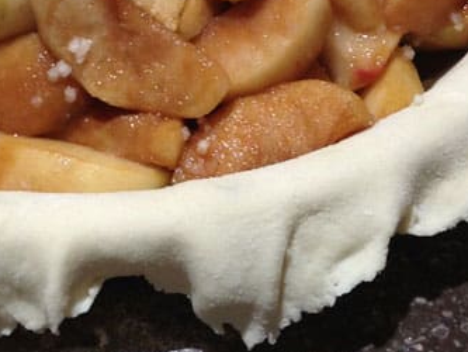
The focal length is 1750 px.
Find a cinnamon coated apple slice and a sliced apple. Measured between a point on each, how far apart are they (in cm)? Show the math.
Cinnamon coated apple slice: pixel (121, 45), depth ≈ 54.2 cm
Sliced apple: pixel (271, 128), depth ≈ 55.3 cm
Difference across the image ≈ 5.3 cm
Depth difference = 55.3 - 54.2 = 1.1 cm
Straight-line distance = √(difference across the image² + depth difference²) = √(5.3² + 1.1²) = 5.4 cm
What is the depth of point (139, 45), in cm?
54.4
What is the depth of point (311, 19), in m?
0.555
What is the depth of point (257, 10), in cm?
56.3
